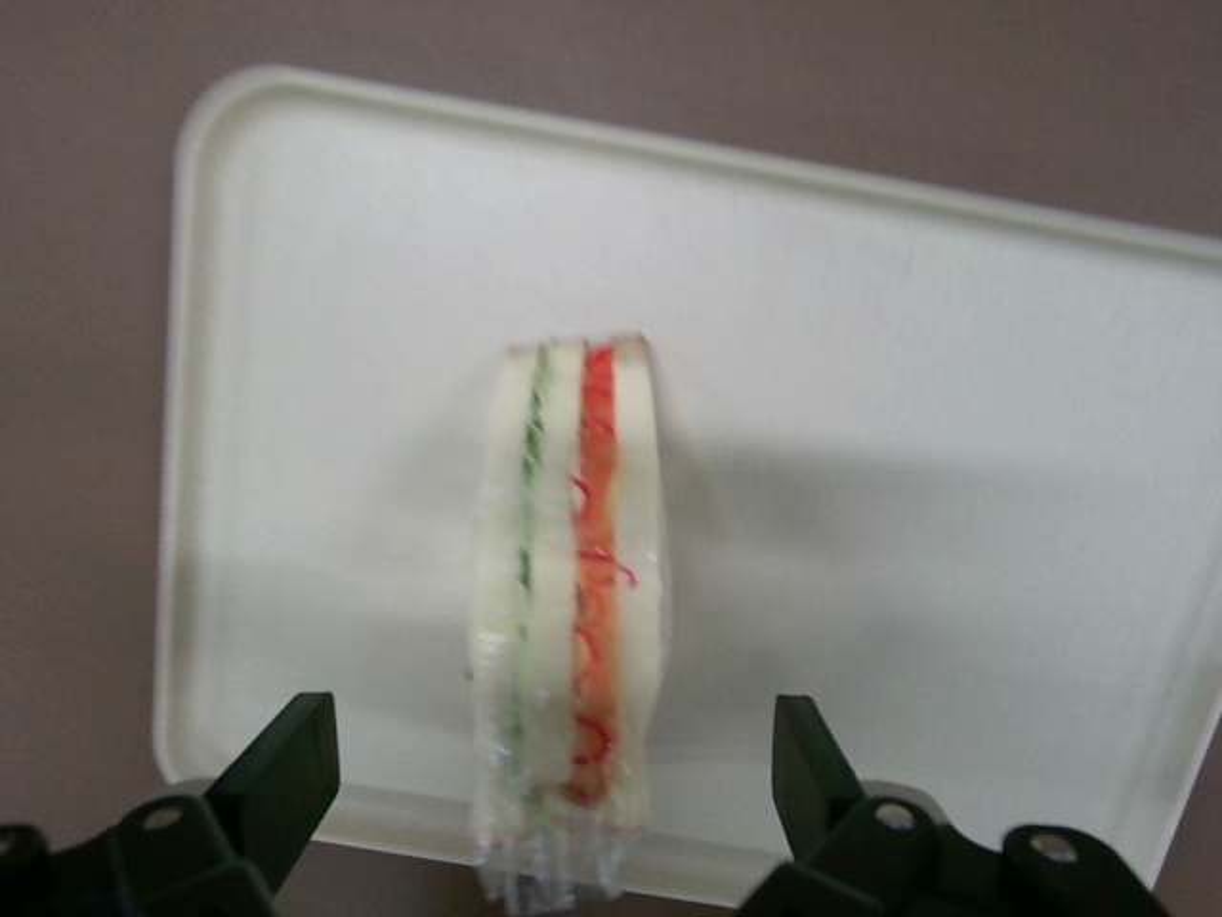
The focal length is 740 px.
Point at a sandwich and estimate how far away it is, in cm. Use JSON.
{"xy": [571, 631], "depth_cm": 18.9}
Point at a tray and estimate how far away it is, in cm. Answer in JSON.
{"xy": [917, 480], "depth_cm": 25.8}
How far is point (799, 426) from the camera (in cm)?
25.5
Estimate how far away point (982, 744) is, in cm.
28.0
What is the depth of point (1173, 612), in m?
0.267
